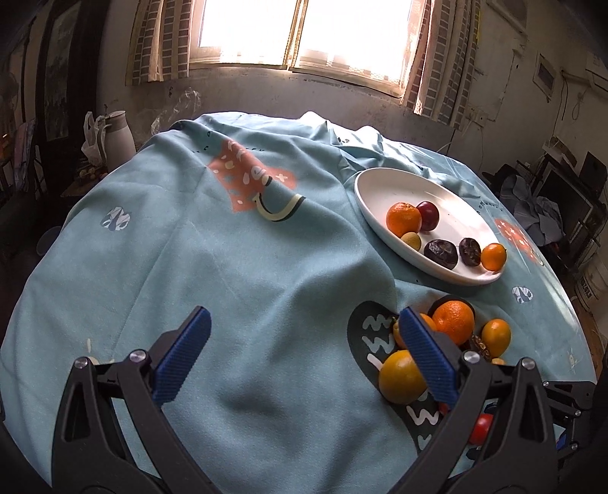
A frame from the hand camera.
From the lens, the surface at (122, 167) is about 10.7 inches away.
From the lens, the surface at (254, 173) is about 10.7 inches away.
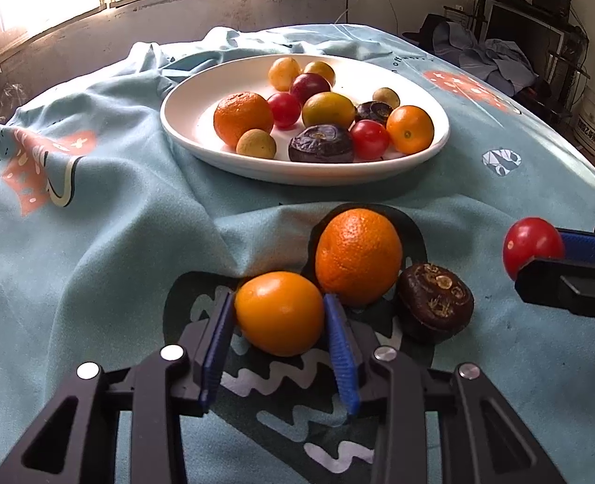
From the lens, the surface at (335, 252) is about 4.8 inches away.
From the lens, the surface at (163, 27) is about 27.8 inches away.
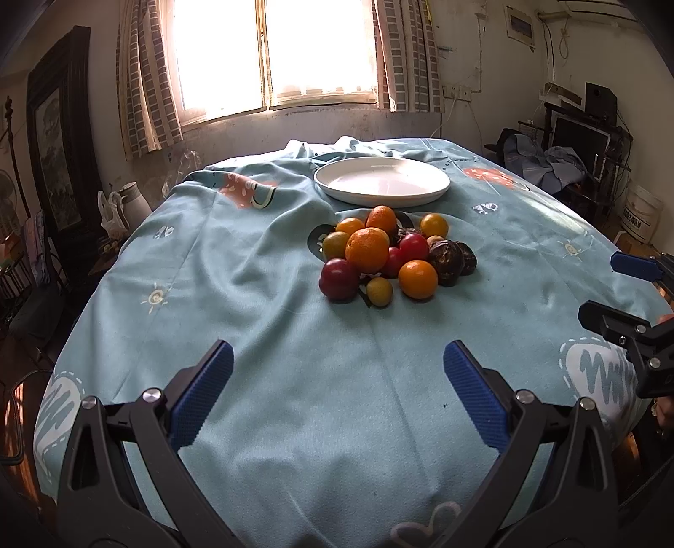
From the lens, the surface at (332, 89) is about 41.5 inches away.
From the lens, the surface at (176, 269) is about 12.1 inches away.
